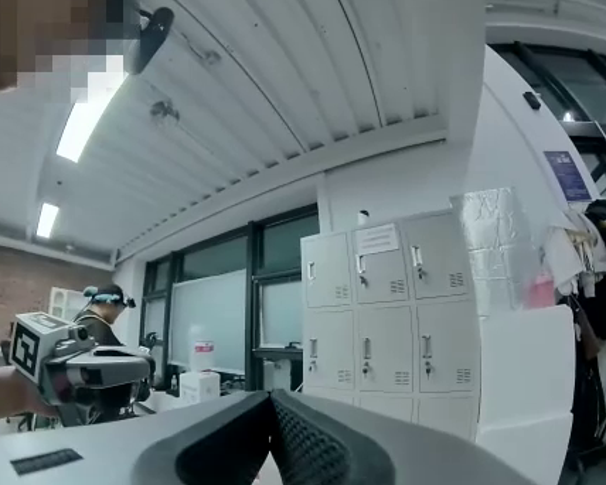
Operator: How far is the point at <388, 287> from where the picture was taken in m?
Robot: Approximately 1.05 metres.
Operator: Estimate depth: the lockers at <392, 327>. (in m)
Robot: Approximately 0.97 metres.
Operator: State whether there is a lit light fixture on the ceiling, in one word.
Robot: Yes
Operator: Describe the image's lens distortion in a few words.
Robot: Strong, curved wide-angle distortion
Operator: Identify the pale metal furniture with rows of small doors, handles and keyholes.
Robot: It is a bank of lockers.
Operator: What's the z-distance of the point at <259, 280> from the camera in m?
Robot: Approximately 2.31 metres.
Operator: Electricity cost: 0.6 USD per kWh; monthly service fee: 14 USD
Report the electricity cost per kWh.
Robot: 0.6 USD per kWh
